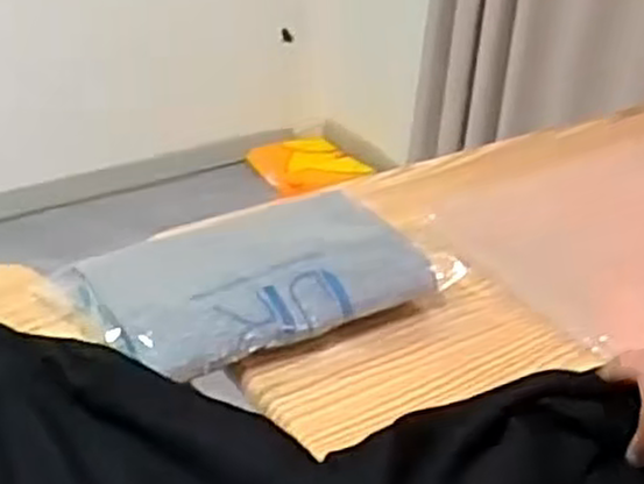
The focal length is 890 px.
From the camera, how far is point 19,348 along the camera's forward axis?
598 mm

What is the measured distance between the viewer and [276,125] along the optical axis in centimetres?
254.8

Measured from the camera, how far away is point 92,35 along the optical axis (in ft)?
7.80

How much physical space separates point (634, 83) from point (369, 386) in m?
1.16

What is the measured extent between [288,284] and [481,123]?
132.3 cm

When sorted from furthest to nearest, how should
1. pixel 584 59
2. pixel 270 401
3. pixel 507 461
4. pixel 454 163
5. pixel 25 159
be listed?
pixel 25 159 → pixel 584 59 → pixel 454 163 → pixel 270 401 → pixel 507 461

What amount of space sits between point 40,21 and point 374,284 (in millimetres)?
1954

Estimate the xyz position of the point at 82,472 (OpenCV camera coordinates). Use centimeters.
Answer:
(-13.7, 13.2, 50.7)

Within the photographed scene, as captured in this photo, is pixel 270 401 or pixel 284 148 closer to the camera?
pixel 270 401

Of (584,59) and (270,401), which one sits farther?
(584,59)

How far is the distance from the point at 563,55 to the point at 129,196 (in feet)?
4.41

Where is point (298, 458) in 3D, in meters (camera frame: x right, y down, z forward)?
(-0.014, 0.127, 0.526)

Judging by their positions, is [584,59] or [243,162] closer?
[584,59]

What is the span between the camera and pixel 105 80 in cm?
241.6

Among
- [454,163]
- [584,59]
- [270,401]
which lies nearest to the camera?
[270,401]

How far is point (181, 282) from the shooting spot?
0.64m

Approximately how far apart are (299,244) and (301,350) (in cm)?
10.9

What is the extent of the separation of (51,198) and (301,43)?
2.627 feet

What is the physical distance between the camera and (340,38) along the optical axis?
244.1 cm

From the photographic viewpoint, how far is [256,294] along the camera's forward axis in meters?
0.62

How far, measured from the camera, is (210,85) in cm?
249.2

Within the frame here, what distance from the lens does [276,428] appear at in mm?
551

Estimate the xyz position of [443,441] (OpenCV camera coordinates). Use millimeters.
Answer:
(72, 119, 538)
